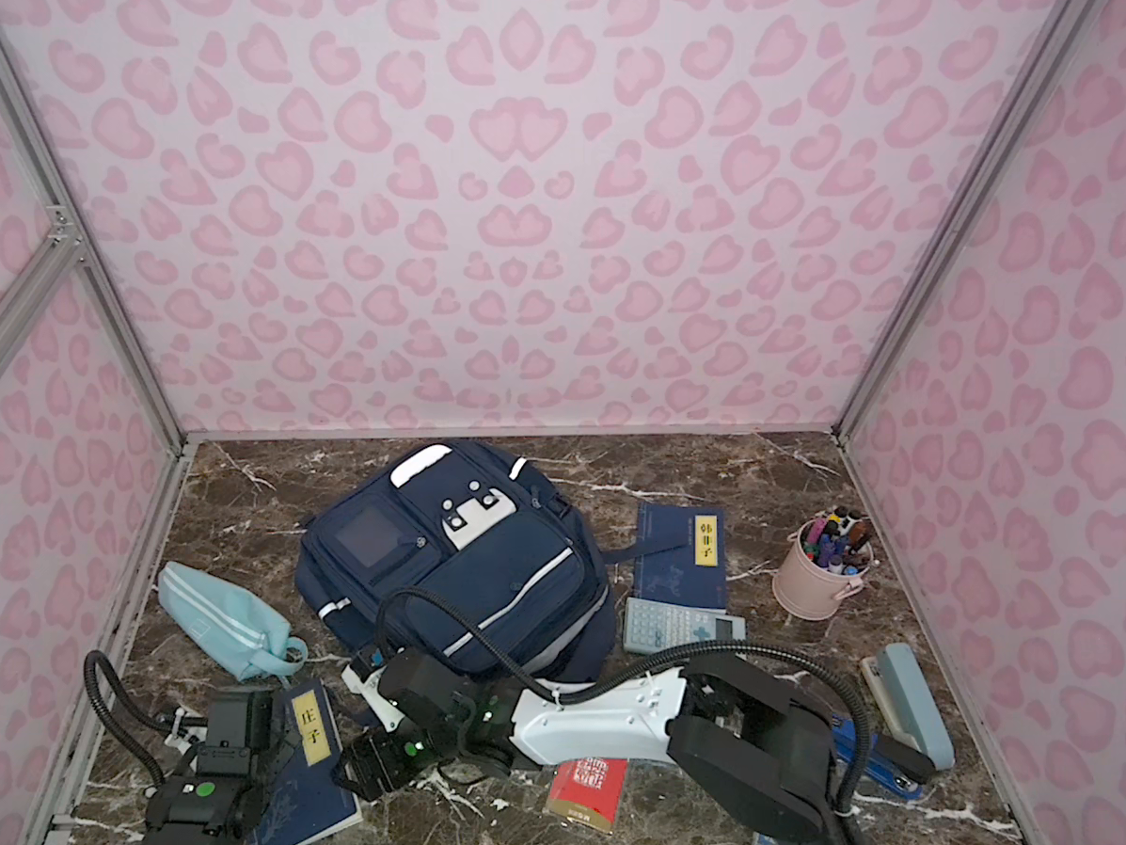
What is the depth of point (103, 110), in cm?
86.0
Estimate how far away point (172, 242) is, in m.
0.990
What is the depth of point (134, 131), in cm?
87.8
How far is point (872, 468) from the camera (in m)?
1.214
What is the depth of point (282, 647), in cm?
92.2
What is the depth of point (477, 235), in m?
0.998
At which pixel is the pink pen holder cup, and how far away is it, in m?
(830, 561), 0.903 m
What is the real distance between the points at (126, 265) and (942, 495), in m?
1.240
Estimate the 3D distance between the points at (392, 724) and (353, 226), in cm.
66.5
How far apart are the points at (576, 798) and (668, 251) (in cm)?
75.0
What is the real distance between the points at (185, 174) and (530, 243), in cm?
46.7
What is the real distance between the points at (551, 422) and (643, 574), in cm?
35.0
